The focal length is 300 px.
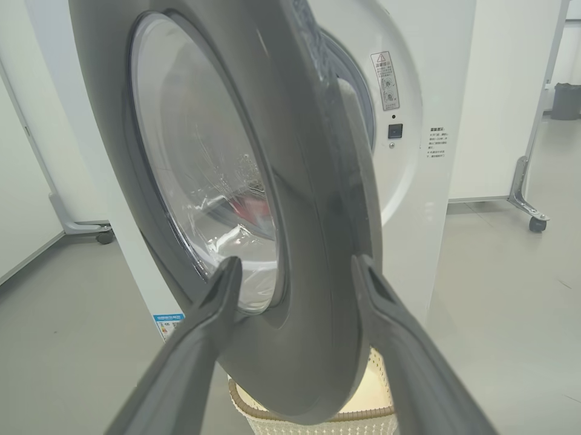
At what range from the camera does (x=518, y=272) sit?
85.1 centimetres

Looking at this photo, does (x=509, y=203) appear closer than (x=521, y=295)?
No

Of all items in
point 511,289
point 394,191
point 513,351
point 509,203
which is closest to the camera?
point 394,191

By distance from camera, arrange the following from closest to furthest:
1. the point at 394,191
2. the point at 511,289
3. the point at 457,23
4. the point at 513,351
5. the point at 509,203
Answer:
the point at 457,23 < the point at 394,191 < the point at 513,351 < the point at 511,289 < the point at 509,203

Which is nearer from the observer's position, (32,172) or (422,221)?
(422,221)

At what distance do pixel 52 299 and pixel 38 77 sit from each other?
61.7 cm

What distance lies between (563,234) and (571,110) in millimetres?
1976

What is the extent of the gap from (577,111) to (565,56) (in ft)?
1.395

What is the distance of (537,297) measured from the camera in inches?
29.86

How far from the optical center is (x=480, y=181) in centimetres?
107.0

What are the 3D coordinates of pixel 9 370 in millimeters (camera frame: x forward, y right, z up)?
(547, -553, -302)

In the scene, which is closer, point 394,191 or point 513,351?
point 394,191

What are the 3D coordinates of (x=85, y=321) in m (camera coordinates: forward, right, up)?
(0.674, -0.479, -0.242)

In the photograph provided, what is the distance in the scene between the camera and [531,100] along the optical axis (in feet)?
3.075

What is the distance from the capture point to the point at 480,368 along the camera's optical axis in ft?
1.891

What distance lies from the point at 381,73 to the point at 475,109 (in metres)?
0.748

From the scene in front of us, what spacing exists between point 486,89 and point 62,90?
3.585 feet

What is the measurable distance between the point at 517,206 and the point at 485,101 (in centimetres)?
40.0

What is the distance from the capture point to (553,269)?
0.845 metres

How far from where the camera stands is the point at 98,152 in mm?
430

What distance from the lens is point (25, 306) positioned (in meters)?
0.710

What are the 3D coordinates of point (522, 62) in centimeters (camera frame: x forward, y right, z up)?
(88.1, 70.6, 47.3)

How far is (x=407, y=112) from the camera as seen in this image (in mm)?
422
